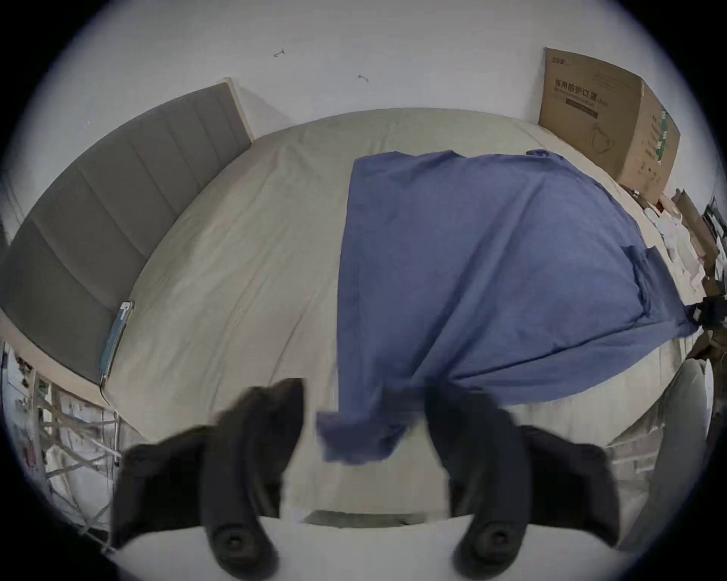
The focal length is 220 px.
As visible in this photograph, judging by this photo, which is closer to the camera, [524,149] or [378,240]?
[378,240]

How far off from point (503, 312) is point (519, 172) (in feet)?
1.027

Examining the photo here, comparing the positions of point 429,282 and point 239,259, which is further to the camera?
point 239,259

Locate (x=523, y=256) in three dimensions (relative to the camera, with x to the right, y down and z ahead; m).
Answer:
(0.177, -0.039, 0.196)

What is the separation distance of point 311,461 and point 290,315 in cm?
13.3

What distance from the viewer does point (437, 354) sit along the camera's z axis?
15.7 cm

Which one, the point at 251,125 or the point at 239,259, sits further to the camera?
the point at 251,125

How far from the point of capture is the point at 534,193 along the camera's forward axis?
9.92 inches

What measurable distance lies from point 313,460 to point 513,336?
19.0 centimetres

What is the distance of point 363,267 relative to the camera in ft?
0.714

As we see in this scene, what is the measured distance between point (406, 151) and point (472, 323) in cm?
39.2

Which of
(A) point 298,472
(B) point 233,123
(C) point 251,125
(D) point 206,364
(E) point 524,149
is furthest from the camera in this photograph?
(C) point 251,125

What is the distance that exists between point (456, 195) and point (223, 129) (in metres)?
0.902

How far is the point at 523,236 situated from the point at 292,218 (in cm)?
31.2

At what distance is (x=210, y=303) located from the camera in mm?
226

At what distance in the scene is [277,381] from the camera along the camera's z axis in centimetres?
16.5

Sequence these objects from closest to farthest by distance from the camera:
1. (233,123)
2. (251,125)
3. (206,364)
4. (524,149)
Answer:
(206,364) → (524,149) → (233,123) → (251,125)

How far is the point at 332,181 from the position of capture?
339 mm

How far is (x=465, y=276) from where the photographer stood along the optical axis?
0.191 m

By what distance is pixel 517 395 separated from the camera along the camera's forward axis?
134 millimetres

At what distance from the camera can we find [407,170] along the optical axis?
1.016ft

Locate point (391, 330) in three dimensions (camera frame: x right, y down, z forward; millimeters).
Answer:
(23, 32, 175)

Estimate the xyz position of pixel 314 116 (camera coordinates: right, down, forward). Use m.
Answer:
(-0.228, -0.815, 0.768)
